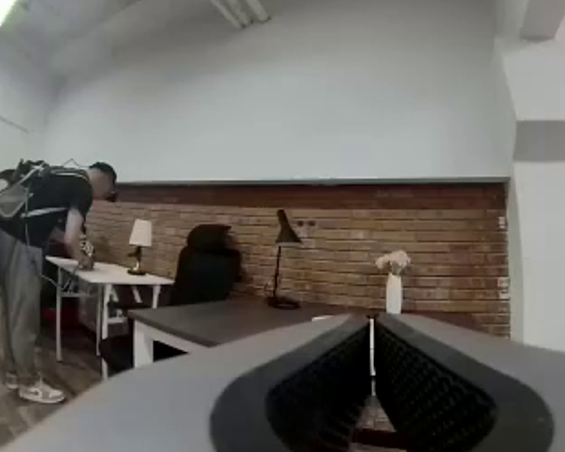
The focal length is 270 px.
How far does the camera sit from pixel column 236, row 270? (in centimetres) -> Depth: 168.0 centimetres.
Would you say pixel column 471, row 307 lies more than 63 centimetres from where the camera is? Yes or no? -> Yes
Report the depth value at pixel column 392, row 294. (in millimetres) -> About 1243 millimetres.
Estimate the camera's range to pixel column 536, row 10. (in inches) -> Roughly 25.6 inches from the viewpoint.
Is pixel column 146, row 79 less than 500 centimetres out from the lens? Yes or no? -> Yes
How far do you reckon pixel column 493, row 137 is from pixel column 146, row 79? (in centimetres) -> My estimate is 300.9 centimetres.
